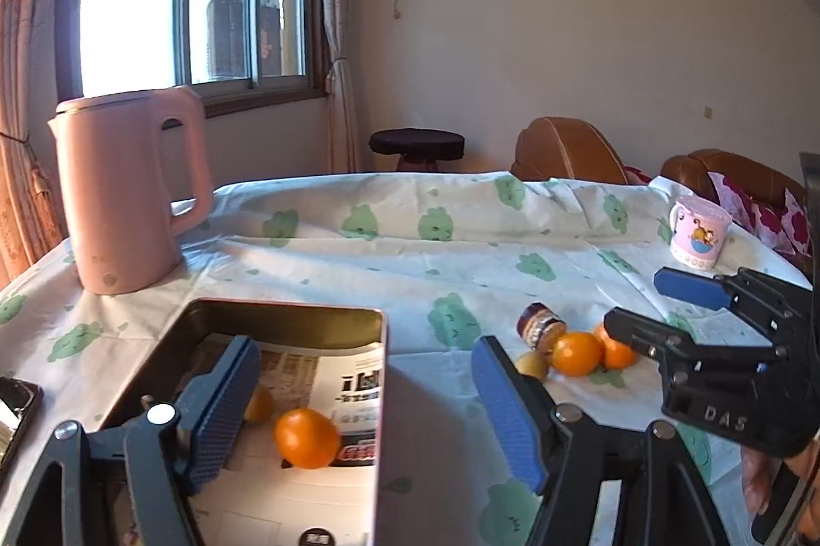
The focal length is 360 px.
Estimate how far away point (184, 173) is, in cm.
124.8
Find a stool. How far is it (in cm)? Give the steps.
Pixel: (418, 147)
Edges: (370, 147), (463, 152)
Size in the image = √((463 − 370)² + (152 − 147)²) = 93 px
Physical size ≈ 56.7 cm
Distance = focal length × physical size ÷ size in the image = 360 × 56.7 ÷ 93 = 219.5 cm
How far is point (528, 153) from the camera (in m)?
1.75
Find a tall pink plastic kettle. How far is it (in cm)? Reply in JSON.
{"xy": [115, 198], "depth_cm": 30.3}
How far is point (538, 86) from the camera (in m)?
2.09
